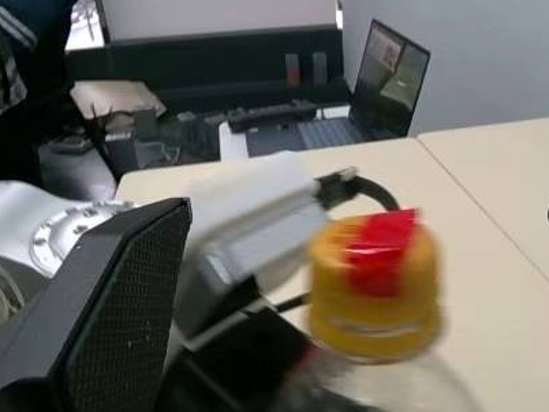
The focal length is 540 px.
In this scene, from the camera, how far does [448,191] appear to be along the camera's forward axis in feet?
1.922

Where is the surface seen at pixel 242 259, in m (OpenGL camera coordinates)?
(-0.008, -0.013, -0.138)

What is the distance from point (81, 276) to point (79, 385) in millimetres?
14

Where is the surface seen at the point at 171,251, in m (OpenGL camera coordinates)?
(-0.018, -0.008, -0.095)

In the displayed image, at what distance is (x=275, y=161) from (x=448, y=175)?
0.500 m

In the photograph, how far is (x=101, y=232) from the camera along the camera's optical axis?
0.082 m

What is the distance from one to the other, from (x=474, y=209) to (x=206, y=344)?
17.42 inches

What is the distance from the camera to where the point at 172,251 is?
9.6 centimetres

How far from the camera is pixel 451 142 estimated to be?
71.1cm

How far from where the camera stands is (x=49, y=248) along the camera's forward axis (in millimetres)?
221

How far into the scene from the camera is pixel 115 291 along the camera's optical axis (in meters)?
0.071

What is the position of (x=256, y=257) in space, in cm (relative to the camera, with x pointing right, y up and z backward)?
(-0.5, -1.3, -13.9)

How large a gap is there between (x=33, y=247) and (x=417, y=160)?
20.90 inches

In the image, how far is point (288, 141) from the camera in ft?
3.108

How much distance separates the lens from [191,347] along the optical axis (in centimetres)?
16.9

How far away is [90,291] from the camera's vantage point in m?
0.068
